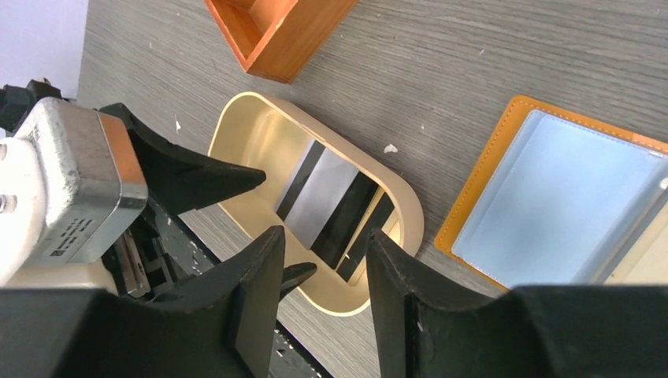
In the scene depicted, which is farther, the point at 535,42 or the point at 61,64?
the point at 61,64

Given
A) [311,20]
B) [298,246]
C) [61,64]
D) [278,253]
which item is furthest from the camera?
[61,64]

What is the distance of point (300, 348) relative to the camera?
308 millimetres

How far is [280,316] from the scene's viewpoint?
31.8 cm

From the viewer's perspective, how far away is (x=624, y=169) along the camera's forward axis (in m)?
0.160

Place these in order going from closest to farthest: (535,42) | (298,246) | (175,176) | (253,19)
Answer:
(535,42)
(175,176)
(298,246)
(253,19)

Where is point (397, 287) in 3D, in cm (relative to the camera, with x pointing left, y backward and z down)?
(-1.6, -8.2, 2.3)

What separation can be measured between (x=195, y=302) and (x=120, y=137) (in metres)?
0.075

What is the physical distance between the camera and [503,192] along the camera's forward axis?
0.192 m

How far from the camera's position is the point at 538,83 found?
0.612ft

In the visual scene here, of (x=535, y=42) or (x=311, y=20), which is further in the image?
(x=311, y=20)

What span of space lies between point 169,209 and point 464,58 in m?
0.221

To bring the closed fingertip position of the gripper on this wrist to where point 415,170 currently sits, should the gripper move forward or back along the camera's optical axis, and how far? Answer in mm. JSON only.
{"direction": "forward", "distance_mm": 82}

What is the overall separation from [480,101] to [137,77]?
44.2 centimetres

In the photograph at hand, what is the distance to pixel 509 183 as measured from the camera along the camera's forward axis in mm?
190

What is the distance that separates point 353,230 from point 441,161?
8.1 cm

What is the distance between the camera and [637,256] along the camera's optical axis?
0.159 meters

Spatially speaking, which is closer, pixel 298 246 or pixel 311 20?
pixel 311 20

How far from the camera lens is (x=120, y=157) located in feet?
0.355

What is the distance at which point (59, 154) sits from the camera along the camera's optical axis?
9.4cm

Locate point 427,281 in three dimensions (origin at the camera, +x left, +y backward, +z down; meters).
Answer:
(-0.024, -0.085, 0.022)

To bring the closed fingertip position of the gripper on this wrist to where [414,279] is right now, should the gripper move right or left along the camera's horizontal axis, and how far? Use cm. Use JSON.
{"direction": "right", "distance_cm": 2.4}

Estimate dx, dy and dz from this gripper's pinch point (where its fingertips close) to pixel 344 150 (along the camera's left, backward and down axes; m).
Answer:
(-0.013, -0.076, -0.046)

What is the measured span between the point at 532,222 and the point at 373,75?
0.466 ft

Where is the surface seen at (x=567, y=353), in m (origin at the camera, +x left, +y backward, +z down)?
(-0.021, -0.030, 0.014)

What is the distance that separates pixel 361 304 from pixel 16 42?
2.353ft

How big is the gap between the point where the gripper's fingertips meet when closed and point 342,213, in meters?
0.113
